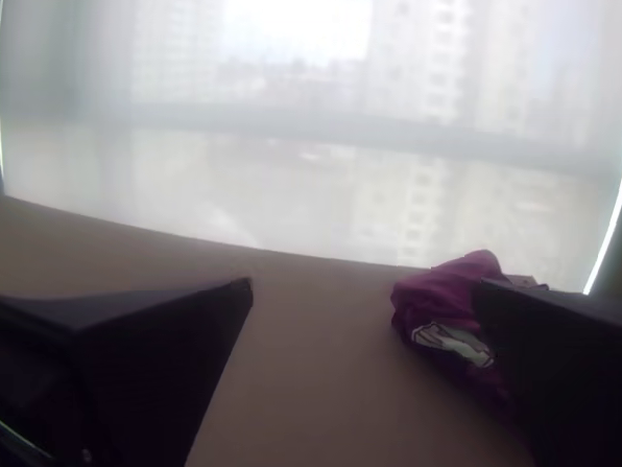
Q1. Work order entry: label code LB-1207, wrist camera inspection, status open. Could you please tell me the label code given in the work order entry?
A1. LB-1207

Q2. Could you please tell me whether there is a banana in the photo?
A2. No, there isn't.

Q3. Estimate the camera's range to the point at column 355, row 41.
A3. Estimated at 588 millimetres.

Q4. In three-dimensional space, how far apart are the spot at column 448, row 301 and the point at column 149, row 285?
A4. I'd say 384 millimetres.

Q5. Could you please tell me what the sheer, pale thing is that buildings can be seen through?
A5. A window covering

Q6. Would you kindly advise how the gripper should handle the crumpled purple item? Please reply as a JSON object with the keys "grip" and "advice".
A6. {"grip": "gentle pinch", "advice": "Close the jaws slowly on a fold, then lift it smoothly so it doesn't slip or snag."}

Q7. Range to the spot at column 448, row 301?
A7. It's 368 millimetres away.

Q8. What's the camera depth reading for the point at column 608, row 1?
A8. Estimated at 418 millimetres.

